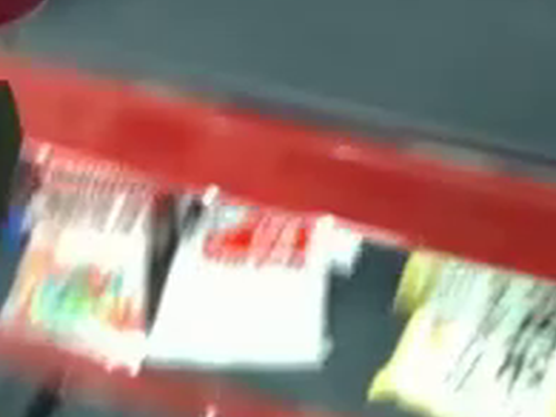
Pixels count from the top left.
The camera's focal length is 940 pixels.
camera range to the point at <86, 75> ... 35.2cm
point-to-point distance the point at <15, 9>–the point at <406, 38> ... 14.9cm
far object the point at <457, 329> vs the point at <526, 104> ... the point at <457, 329>
the point at <206, 61> depth ... 34.8cm
farther item, the point at <15, 9> vs the point at <101, 195> ... the point at <101, 195>
estimated depth of the point at <406, 38> ... 34.5cm
